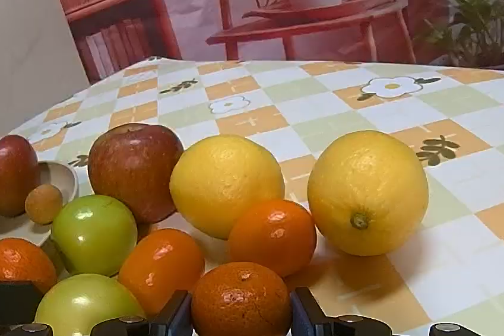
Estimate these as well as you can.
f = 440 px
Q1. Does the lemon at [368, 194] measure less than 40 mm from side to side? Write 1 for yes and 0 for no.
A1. 0

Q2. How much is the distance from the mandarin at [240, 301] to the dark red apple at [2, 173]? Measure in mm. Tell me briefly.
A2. Around 242 mm.

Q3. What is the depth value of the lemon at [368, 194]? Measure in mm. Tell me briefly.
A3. Roughly 174 mm from the viewpoint.

